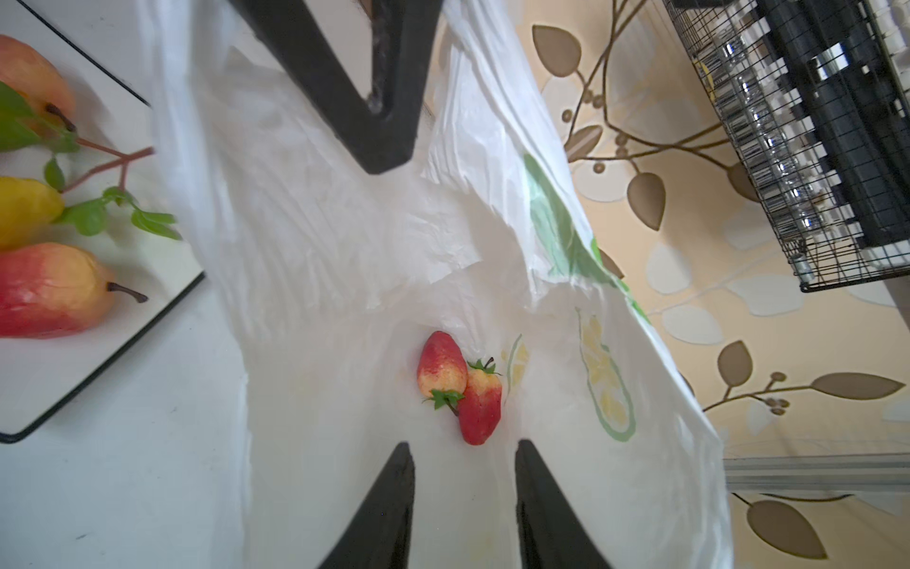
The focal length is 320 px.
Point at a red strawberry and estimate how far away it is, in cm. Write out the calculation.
Position in the image: (441, 368)
Edges: (435, 332), (444, 391)
Apparent size = sqrt((444 - 435)^2 + (391 - 332)^2) = 60 px
Physical size: about 6.0 cm
Depth = focal length * physical size / apparent size = 320 * 6.0 / 60 = 32.0 cm
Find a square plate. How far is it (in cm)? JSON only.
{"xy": [112, 125], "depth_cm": 25.0}
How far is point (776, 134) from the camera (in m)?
0.267
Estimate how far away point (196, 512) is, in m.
0.210
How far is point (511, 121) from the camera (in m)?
0.097
